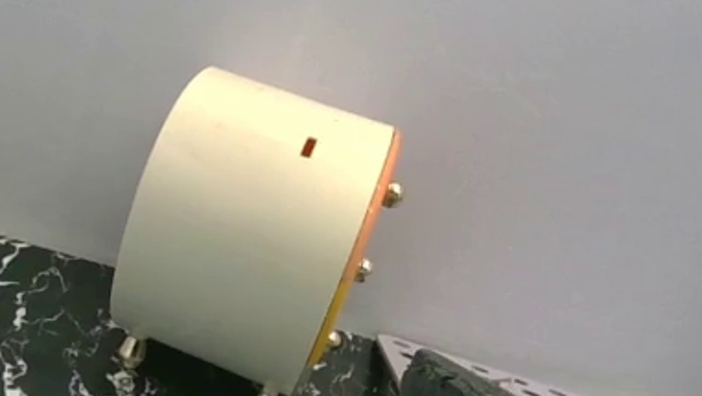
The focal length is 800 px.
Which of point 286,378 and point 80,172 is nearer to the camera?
point 286,378

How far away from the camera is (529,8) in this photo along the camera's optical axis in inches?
30.85

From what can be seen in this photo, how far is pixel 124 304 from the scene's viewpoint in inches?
24.28

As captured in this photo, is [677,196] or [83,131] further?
[677,196]

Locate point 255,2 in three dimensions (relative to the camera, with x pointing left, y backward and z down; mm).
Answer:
(90, -746, -178)

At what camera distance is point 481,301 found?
89.6cm

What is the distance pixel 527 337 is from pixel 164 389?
1.412ft

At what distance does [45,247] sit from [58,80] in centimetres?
18.5

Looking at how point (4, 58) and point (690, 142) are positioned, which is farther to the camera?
point (690, 142)

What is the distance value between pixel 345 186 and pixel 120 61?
0.291 m

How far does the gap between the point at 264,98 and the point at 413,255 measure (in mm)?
300

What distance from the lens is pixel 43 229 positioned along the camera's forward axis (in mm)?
798

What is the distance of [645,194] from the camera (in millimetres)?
871

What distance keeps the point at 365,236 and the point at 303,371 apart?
4.57 inches

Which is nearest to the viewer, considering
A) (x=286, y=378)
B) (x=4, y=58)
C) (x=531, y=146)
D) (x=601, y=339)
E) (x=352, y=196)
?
(x=352, y=196)

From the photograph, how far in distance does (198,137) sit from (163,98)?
0.198 metres

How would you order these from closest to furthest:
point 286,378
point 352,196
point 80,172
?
point 352,196 → point 286,378 → point 80,172

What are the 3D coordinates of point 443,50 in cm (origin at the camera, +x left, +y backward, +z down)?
(-8.0, -78.7, -13.5)

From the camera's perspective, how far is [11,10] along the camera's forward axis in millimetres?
711

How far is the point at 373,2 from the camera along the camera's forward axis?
762mm

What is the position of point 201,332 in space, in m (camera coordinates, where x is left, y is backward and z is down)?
(0.117, -0.616, 0.106)

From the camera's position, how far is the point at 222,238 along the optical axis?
580mm

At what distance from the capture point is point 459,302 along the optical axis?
0.893 meters
